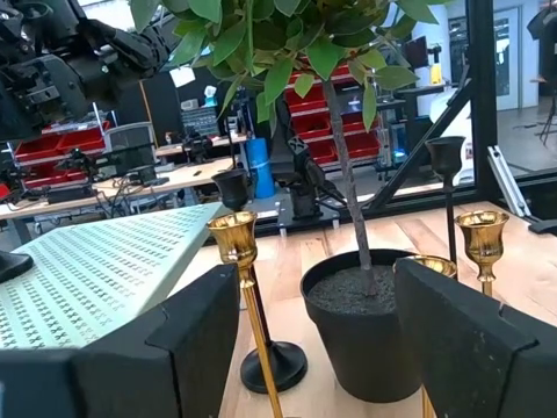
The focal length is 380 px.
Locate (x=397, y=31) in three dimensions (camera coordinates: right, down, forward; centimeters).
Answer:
(8.2, -12.2, 25.8)

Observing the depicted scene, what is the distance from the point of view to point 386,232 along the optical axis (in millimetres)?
676

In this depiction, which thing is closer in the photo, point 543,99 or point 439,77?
point 439,77

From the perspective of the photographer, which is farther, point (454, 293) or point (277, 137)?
point (277, 137)

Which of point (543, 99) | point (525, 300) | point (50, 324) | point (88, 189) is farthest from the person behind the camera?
point (543, 99)

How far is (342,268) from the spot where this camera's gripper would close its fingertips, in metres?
0.278

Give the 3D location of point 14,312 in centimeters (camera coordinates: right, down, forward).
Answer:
(-18.1, 7.1, 25.8)

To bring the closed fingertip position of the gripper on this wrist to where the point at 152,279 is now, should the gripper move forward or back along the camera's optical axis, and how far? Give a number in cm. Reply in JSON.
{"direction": "forward", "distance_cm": 16.2}

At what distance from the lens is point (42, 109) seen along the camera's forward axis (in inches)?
13.68

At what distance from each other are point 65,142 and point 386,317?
4986 millimetres

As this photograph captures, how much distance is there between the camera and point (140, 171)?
86.88 inches

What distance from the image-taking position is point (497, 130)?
697mm

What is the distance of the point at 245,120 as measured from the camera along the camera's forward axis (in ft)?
15.309

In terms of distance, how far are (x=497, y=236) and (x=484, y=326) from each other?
7.96 inches

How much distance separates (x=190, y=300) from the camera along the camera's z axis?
0.257ft

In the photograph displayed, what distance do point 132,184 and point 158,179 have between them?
0.147 meters

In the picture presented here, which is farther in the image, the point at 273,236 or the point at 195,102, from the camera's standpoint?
the point at 195,102

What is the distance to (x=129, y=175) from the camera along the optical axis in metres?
2.202

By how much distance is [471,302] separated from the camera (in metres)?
0.074

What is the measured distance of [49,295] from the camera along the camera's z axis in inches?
11.00

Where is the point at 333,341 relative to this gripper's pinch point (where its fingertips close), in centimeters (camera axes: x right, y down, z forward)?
(3.2, 8.8, 19.4)

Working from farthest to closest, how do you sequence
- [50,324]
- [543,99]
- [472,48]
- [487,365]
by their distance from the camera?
[543,99]
[472,48]
[50,324]
[487,365]

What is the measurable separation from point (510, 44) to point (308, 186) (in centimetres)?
466.6

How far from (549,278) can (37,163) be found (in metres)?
4.913

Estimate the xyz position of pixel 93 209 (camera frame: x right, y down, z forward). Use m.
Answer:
(-1.000, 0.003, 2.044)

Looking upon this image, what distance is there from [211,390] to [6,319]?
24.2cm

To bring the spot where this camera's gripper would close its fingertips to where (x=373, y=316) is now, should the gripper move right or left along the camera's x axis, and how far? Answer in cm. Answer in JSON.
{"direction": "right", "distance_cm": 5.6}
